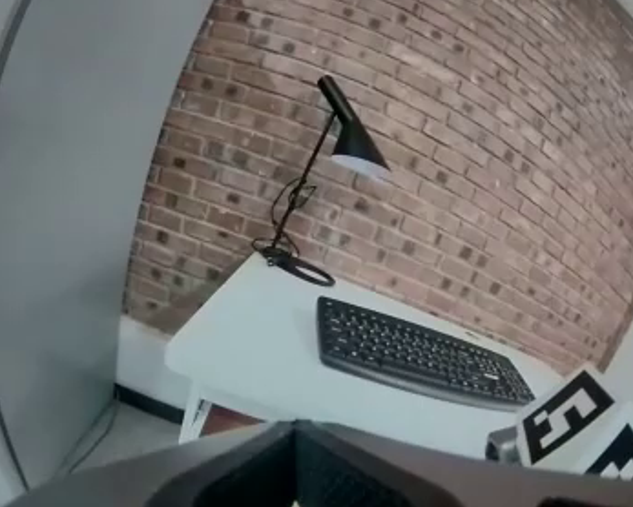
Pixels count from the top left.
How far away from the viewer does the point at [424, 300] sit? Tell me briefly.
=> The point at [424, 300] lies at roughly 0.842m from the camera.
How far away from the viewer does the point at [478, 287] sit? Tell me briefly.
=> The point at [478, 287] lies at roughly 0.850m from the camera.
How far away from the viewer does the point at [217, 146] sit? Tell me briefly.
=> The point at [217, 146] lies at roughly 0.711m from the camera.
